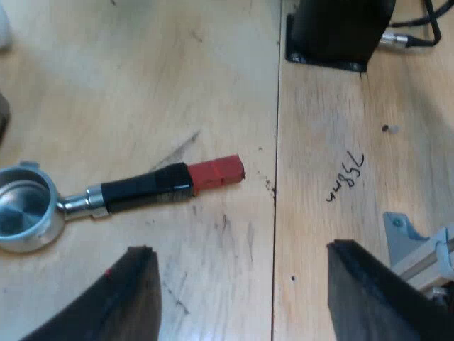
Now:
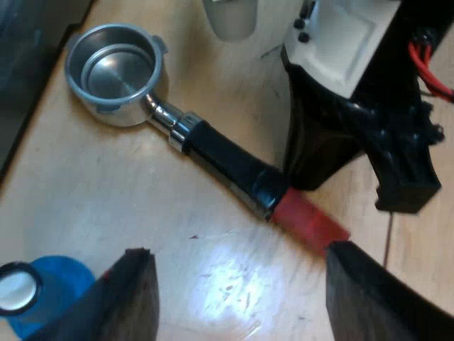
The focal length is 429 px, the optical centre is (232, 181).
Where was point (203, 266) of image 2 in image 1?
out of view
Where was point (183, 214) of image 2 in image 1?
hidden
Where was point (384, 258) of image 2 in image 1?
[272, 328]
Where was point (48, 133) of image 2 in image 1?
out of view
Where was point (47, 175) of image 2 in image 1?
out of view
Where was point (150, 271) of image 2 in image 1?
on the gripper
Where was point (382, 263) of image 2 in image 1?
[271, 334]
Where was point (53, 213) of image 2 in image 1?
out of view
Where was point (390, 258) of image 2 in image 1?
[277, 327]
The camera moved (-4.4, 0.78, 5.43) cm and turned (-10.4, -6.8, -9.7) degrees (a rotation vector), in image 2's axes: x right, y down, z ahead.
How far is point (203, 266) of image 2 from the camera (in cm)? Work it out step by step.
In image 1: out of view, so can't triangulate
Depth ≈ 26.9 cm
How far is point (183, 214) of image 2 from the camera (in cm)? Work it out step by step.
In image 1: hidden, so can't triangulate
Depth ≈ 27.9 cm
